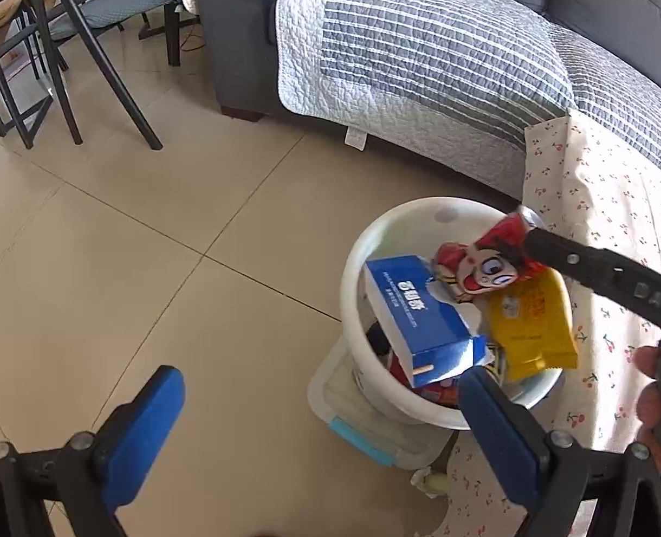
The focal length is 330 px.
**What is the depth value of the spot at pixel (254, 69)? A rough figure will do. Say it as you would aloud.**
Sixty-four centimetres.

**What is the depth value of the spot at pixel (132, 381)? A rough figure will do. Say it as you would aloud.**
Forty-seven centimetres.

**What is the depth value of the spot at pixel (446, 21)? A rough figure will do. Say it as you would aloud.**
Forty centimetres.

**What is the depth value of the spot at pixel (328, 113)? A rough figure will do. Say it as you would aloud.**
Sixty-four centimetres.

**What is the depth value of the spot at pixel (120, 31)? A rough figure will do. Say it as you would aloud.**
One hundred forty-seven centimetres.

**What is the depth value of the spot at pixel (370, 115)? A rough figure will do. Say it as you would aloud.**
Sixty centimetres.

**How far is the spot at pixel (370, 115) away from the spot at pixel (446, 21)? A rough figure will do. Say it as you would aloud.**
Twenty-four centimetres.

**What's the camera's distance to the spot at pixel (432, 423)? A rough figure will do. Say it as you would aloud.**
Nineteen centimetres.

